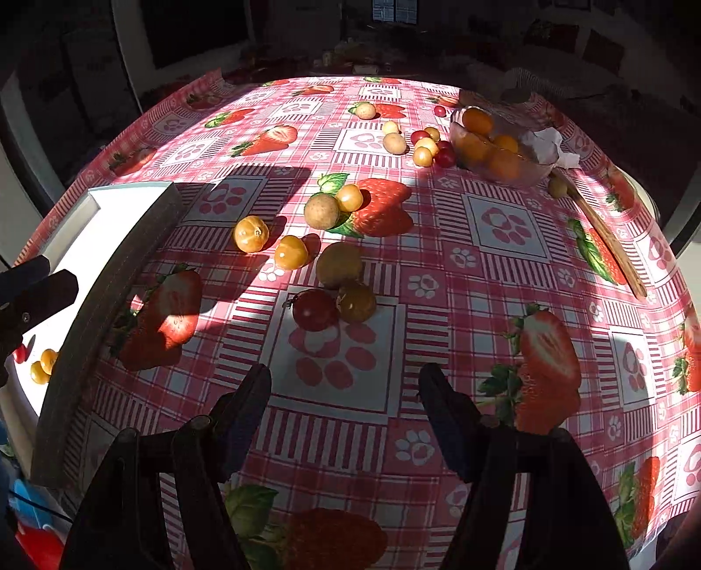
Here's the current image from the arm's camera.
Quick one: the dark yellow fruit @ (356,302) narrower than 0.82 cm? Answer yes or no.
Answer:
No
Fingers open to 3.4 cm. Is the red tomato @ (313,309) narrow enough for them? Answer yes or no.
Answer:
Yes
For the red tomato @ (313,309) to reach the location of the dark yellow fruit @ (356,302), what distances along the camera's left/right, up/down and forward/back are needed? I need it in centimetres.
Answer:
right by 2.1 / up by 0.4 / forward by 0.1
